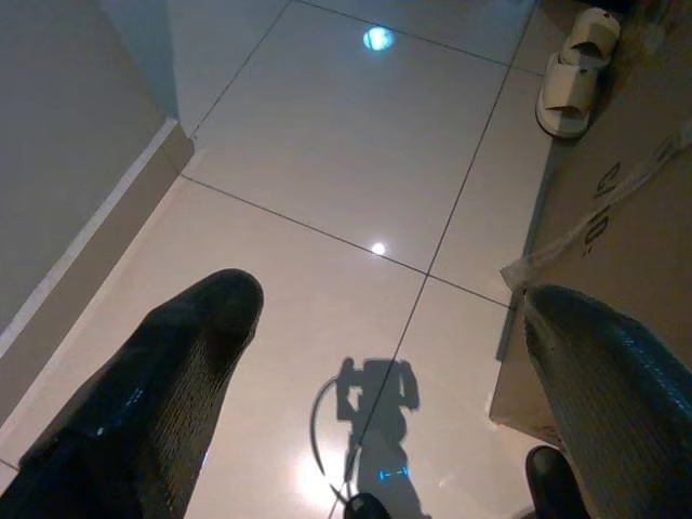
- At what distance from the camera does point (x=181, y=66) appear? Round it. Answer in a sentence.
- Point (x=181, y=66) is at a depth of 97 cm.
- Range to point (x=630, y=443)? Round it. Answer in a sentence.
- Measured from the camera, point (x=630, y=443) is 7 cm away.
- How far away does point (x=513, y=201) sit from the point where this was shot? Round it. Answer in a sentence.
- In this image, the depth of point (x=513, y=201) is roughly 85 cm.
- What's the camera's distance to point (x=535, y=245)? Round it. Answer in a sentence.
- The distance between the camera and point (x=535, y=245) comes out to 79 cm.
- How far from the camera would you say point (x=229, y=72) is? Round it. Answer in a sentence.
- The camera is separated from point (x=229, y=72) by 97 cm.
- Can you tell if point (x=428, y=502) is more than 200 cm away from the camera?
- Nope
